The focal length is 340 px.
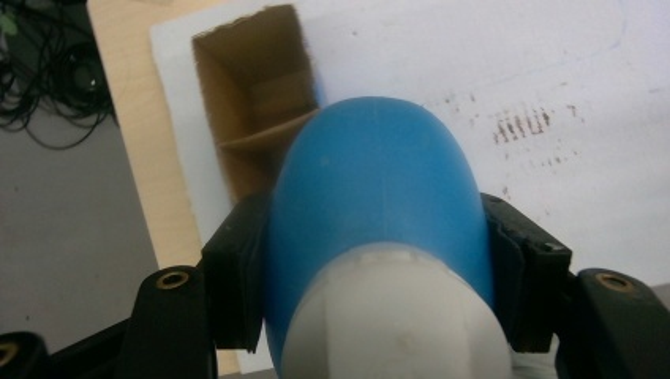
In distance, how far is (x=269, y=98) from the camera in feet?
1.501

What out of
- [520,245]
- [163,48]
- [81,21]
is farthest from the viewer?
[81,21]

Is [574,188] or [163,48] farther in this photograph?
[163,48]

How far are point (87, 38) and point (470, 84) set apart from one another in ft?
4.232

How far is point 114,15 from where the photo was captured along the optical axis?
0.496 metres

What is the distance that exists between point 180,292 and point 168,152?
0.488 meters

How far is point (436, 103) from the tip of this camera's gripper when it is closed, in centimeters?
37.0

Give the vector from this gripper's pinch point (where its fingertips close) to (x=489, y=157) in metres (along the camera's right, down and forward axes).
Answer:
(0.188, -0.050, 0.326)

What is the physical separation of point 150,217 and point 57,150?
41.45 inches

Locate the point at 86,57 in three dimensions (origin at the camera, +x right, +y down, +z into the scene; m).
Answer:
(-0.843, -0.448, 1.150)

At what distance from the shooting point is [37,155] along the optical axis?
1249 mm

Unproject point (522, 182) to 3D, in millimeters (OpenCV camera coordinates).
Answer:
(239, -10, 437)

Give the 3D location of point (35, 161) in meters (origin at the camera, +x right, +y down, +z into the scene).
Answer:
(-1.102, -0.103, 1.251)

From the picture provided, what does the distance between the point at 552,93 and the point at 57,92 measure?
1464mm

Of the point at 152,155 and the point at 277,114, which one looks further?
the point at 152,155

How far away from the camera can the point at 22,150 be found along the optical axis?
4.116 ft

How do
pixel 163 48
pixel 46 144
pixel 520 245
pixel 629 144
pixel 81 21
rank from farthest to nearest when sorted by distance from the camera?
1. pixel 46 144
2. pixel 81 21
3. pixel 163 48
4. pixel 629 144
5. pixel 520 245

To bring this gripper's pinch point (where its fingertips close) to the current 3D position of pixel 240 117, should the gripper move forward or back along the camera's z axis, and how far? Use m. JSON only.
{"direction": "forward", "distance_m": 0.278}

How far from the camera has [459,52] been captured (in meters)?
0.437

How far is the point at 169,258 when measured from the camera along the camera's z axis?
50.6cm

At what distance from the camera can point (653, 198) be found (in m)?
0.424

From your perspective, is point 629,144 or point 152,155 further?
point 152,155

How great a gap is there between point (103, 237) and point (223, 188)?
103.1 centimetres

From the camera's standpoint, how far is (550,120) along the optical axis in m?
0.431

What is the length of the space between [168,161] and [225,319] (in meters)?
0.484

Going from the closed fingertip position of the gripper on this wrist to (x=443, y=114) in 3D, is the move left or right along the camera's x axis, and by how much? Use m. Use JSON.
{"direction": "right", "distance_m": 0.130}

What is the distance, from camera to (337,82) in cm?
45.3
